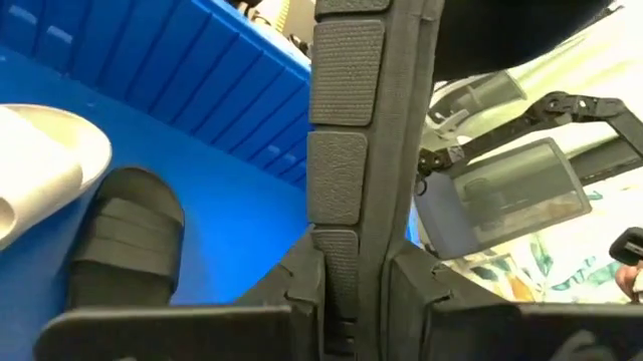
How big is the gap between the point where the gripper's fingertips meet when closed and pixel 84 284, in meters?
0.308

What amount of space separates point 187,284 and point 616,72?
2783 millimetres

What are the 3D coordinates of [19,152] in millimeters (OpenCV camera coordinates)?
(-229, -23, 242)

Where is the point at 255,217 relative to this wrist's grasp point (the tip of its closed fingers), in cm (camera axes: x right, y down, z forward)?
(-11.7, 3.4, 40.2)

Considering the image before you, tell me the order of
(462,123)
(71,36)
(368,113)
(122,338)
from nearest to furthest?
(122,338) → (368,113) → (71,36) → (462,123)

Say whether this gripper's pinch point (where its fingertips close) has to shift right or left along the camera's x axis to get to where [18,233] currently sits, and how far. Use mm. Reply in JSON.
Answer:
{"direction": "left", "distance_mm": 241}

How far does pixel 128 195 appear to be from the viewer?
34.9cm

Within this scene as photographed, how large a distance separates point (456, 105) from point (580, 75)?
32.65 inches

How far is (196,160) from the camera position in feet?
1.588

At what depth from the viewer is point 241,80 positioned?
1.372ft

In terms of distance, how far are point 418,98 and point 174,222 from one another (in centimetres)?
35.8

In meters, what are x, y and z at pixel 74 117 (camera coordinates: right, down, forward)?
(-0.246, -0.065, 0.318)

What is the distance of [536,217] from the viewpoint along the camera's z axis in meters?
1.747

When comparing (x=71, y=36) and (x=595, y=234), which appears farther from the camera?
(x=595, y=234)

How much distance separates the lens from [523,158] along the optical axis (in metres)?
1.882

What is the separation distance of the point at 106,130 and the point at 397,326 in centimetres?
45.8

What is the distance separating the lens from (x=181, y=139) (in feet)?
1.579

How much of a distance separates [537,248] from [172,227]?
7.302 ft

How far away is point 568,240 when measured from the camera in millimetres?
1898

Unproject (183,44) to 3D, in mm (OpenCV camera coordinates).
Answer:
(-164, -163, 378)

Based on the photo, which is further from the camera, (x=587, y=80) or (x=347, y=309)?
(x=587, y=80)

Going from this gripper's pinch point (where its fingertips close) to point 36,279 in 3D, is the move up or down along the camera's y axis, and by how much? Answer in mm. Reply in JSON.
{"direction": "down", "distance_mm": 71}

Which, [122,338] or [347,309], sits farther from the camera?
[347,309]

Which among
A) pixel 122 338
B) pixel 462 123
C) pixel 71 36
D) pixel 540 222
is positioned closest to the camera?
pixel 122 338

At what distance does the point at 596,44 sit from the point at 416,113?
2965mm

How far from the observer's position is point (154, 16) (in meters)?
0.353

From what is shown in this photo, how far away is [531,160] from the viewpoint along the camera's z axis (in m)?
1.853
